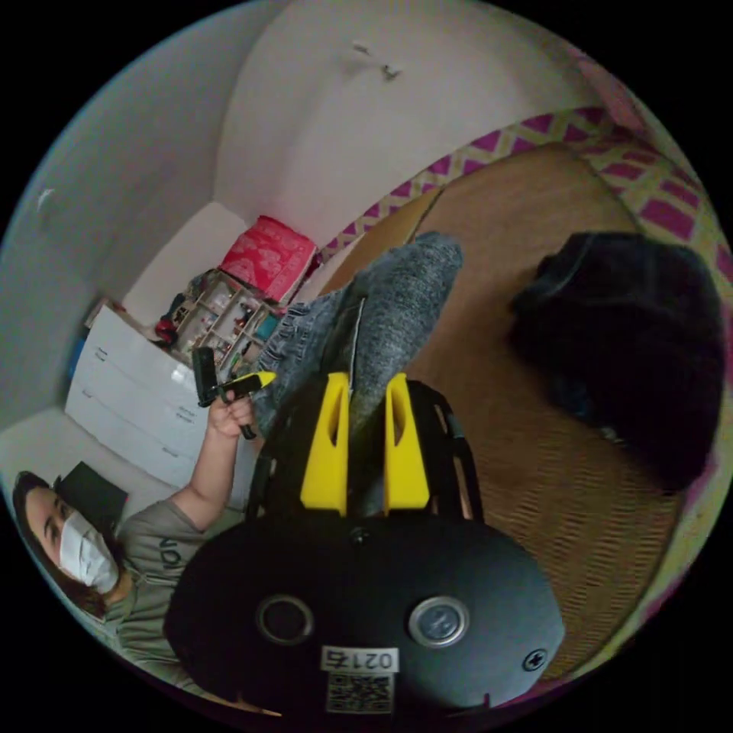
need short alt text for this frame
Yellow-fingered gripper near clothes on a woven mat
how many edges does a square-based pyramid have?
8 edges
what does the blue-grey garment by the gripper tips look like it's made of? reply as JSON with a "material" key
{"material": "denim"}
Which of the point at column 453, row 368 and the point at column 266, row 301 is at the greater distance from the camera?
The point at column 266, row 301 is farther.
Estimate how far from the lens the red patterned cushion at pixel column 267, row 256 is. [m] Roughly is fine.
That's 2.2 metres.
Camera distance of the point at column 503, row 250, in m? Roughly is fine.
Around 0.4 metres.
The point at column 471, row 341 — depth, in m? Roughly is fine.
Around 0.4 metres.
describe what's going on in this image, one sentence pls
A fisheye view over a black gripper with yellow fingers shows garments on a brown woven mat, with a masked person at the left holding up a similar black and yellow device beside some white drawers.
